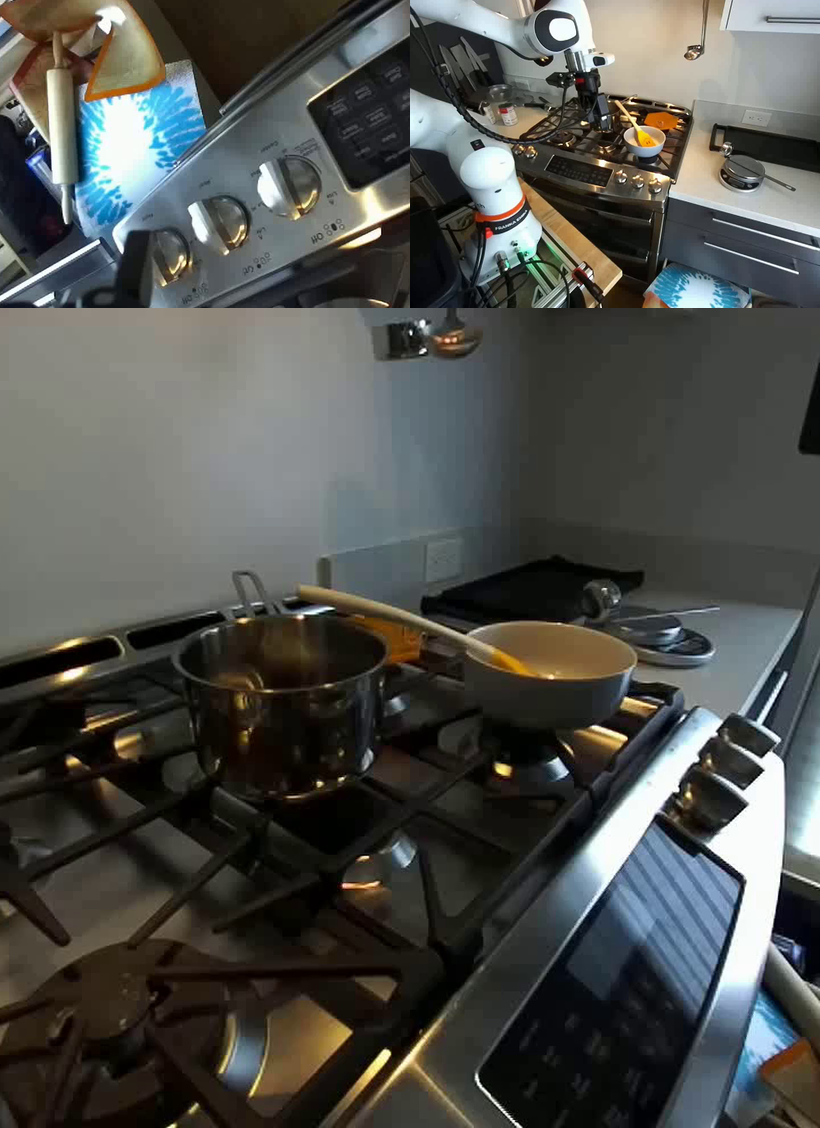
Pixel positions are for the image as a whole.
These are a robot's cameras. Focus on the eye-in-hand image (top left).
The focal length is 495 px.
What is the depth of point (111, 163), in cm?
119.3
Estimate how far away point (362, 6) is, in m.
0.413
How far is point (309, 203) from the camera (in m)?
0.423
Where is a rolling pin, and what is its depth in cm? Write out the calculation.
Position in the image: (63, 126)
Edges: (57, 32), (66, 223)
Span in the image = √((66 − 57)² + (223 − 32)²) = 191 px
Real span ≈ 46.9 cm
Distance from the camera = focal length × real span / span in the image = 495 × 46.9 / 191 = 121.5 cm
